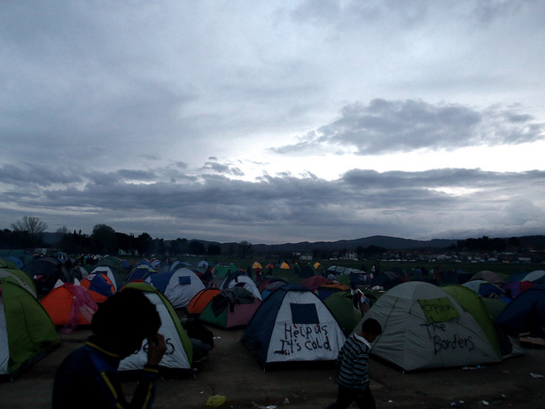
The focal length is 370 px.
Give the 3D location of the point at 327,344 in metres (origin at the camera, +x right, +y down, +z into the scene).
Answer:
(1.35, 3.50, 9.26)

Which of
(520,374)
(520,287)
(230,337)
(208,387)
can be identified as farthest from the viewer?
(520,287)

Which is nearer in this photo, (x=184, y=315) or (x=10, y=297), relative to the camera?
(x=10, y=297)

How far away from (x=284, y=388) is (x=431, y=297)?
14.9ft

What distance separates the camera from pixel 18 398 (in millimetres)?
6575

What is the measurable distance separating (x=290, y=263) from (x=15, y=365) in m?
52.1

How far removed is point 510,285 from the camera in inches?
872

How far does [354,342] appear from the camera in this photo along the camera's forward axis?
555 centimetres

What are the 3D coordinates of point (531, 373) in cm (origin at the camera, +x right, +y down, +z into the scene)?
(633, 418, 942)

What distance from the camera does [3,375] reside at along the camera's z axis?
7250mm

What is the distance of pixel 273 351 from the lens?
8921mm

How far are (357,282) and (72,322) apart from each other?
22533 millimetres

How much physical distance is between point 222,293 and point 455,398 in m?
8.26

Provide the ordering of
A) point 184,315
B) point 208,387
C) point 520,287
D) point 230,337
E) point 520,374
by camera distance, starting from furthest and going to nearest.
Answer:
point 520,287 → point 184,315 → point 230,337 → point 520,374 → point 208,387

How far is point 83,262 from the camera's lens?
35193 mm

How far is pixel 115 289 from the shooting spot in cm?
1800

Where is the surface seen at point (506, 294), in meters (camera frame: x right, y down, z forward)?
(11.60, 4.51, 19.19)

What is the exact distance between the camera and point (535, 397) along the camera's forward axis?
786 cm

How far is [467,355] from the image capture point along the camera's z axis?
31.7ft

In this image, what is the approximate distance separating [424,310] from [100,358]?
9.02 m

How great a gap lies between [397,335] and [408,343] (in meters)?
0.34

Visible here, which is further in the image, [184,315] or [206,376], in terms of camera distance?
[184,315]

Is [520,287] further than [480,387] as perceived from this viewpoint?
Yes
